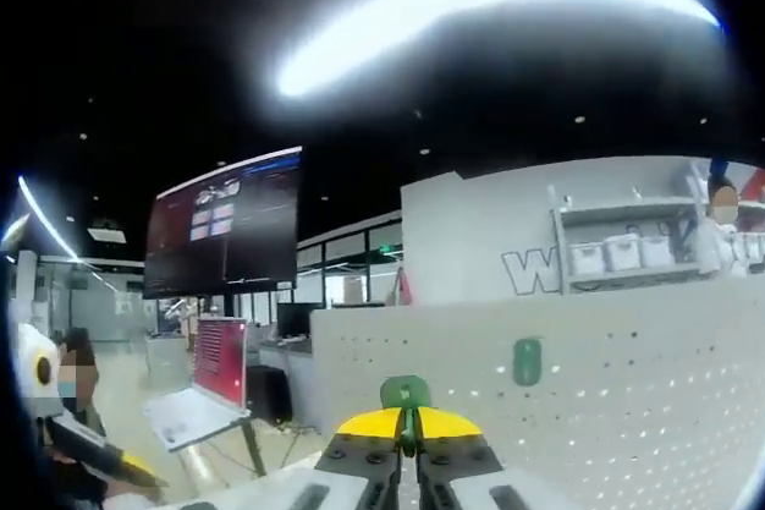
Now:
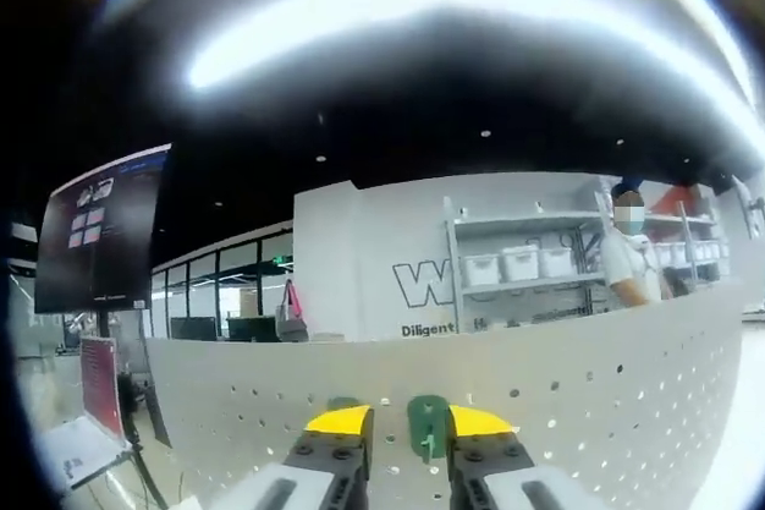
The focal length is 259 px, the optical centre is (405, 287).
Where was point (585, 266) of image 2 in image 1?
[683, 255]
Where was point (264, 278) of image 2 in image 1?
[373, 266]
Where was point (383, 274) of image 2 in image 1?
[491, 262]
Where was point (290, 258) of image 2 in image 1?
[399, 247]
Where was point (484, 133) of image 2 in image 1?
[578, 119]
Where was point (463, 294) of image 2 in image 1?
[570, 282]
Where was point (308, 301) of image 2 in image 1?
[418, 288]
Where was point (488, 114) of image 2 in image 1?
[577, 99]
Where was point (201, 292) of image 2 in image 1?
[307, 280]
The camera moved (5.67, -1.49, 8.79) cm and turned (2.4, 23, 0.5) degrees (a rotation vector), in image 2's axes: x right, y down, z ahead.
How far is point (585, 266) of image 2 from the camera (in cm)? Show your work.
Match in image 1: (683, 255)
Lens distortion: too large to triangulate
Estimated depth ≈ 234.6 cm
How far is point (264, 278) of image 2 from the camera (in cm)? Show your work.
Match in image 1: (373, 266)
Lens distortion: too large to triangulate
Estimated depth ≈ 360.2 cm
